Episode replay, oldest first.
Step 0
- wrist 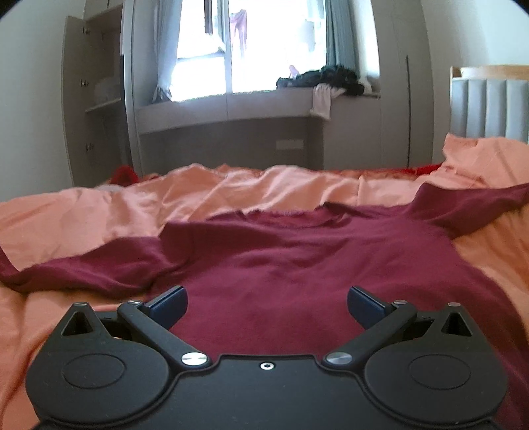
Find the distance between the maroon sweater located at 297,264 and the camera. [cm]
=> 30.8 cm
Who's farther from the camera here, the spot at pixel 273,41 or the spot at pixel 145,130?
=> The spot at pixel 273,41
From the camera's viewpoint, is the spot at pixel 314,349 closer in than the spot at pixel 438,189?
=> Yes
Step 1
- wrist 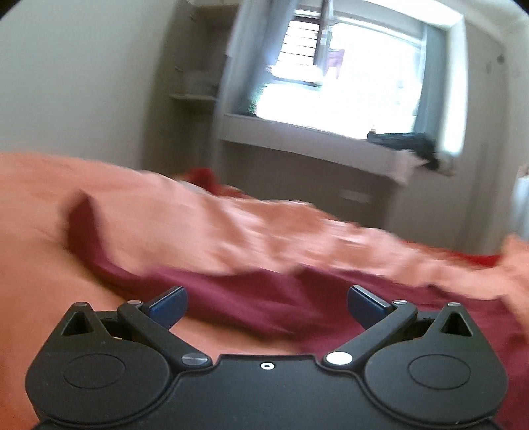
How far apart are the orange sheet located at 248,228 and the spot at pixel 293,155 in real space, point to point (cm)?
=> 172.1 cm
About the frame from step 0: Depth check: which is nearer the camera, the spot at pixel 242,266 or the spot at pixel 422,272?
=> The spot at pixel 422,272
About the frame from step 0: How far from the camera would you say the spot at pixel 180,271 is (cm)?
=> 32.7 cm
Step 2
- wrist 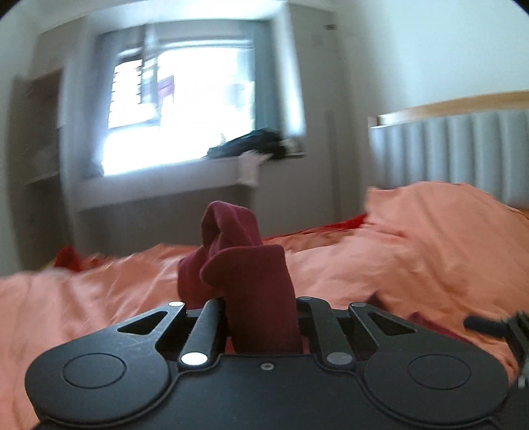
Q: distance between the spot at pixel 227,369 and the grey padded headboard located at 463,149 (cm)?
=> 133.8 cm
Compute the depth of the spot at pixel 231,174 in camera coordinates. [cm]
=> 175.9 cm
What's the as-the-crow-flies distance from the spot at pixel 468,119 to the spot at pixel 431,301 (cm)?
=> 102.4 cm
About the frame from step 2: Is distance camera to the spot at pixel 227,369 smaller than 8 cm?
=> Yes
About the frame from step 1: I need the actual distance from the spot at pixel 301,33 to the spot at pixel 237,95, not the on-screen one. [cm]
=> 114.1 cm
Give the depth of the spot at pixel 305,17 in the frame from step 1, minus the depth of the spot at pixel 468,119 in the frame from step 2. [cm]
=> 101.8 cm
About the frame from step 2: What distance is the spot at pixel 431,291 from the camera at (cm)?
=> 41.7 cm
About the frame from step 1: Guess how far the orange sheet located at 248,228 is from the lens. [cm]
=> 58.5 cm
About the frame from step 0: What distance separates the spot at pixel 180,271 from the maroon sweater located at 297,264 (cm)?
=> 16.1 cm
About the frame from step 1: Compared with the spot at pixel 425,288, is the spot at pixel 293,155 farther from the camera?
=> Yes
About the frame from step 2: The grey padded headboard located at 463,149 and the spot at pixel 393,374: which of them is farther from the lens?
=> The grey padded headboard located at 463,149
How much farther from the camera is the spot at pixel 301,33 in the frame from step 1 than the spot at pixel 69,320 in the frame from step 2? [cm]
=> 153.2 cm
